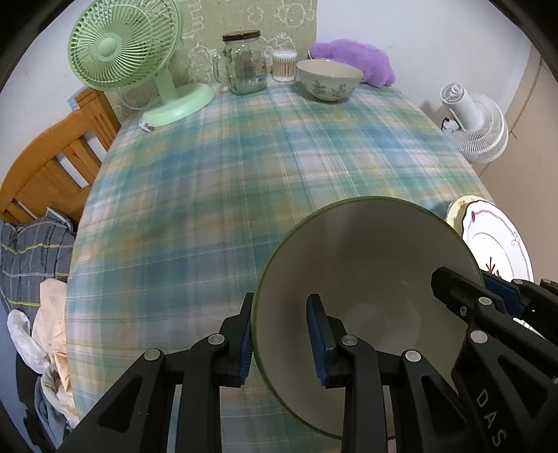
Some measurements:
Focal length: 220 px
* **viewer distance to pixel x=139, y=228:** 22.0 cm
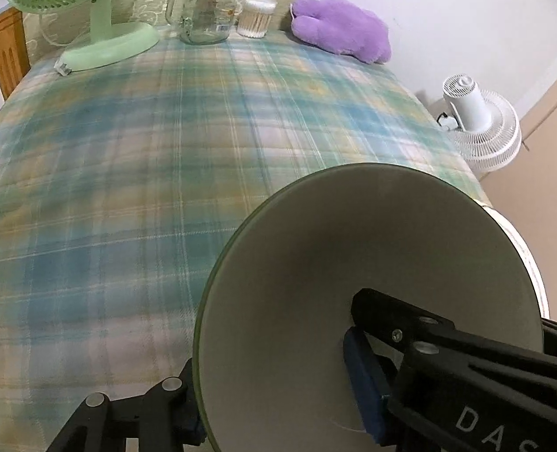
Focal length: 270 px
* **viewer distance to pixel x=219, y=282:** 7.1 cm
